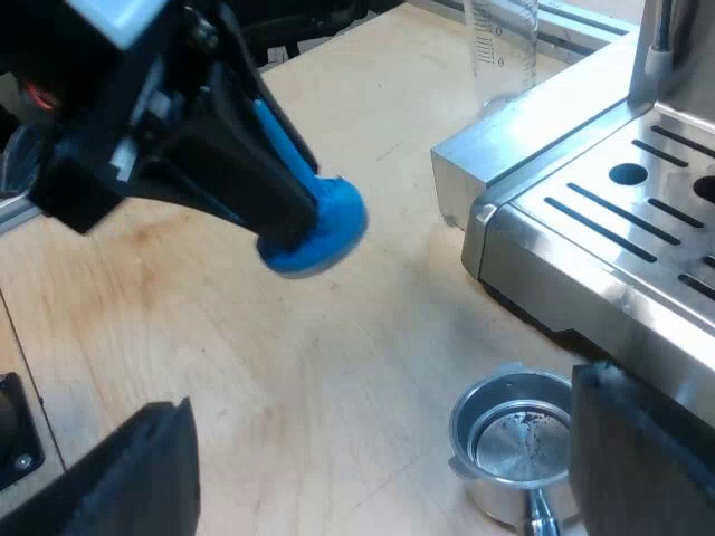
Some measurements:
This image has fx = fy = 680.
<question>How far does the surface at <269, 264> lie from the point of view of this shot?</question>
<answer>Looks like 28.5 cm.</answer>
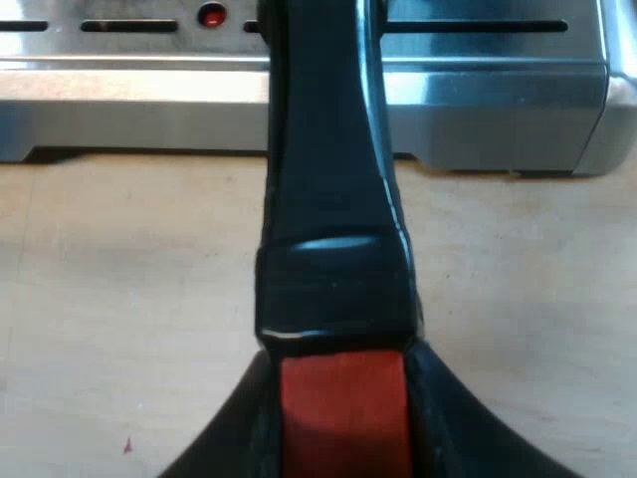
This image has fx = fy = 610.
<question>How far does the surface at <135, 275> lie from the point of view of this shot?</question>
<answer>Looks like 25.6 cm.</answer>
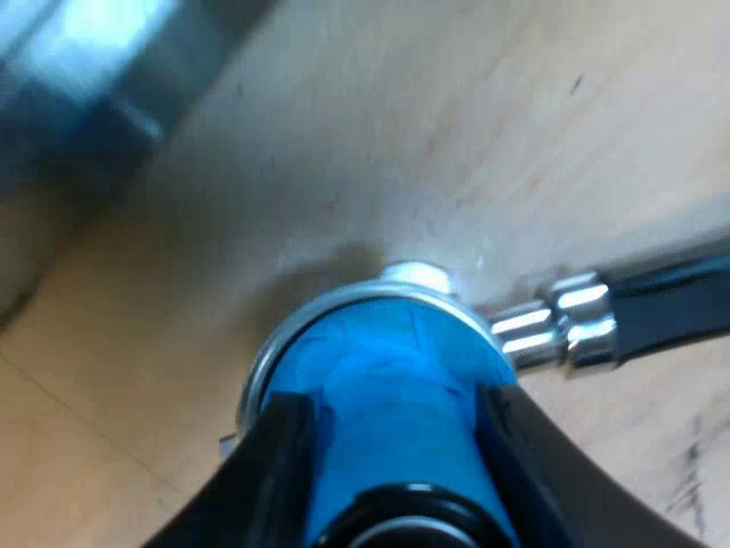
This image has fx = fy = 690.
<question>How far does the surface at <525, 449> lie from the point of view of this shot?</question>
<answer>Looks like 9.3 cm.</answer>
